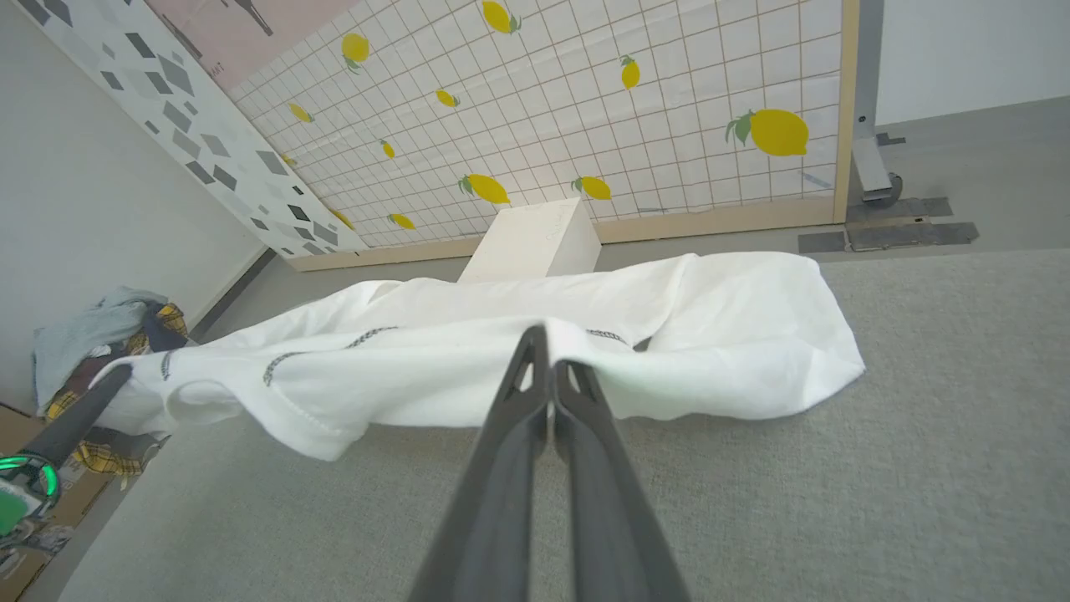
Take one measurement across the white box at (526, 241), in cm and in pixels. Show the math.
Real size ≈ 26.5 cm
Endpoints: (478, 246), (595, 234)
Size in pixels = √((595 − 478)² + (246 − 234)²) = 118 px
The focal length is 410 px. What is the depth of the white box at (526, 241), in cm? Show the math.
Depth = focal length × real size / size in pixels = 410 × 26.5 / 118 = 92.1 cm
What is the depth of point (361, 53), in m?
0.80
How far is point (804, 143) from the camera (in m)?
0.65
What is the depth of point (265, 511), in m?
0.33
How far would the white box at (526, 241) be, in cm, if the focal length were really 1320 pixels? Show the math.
Depth = focal length × real size / size in pixels = 1320 × 26.5 / 118 = 296.4 cm
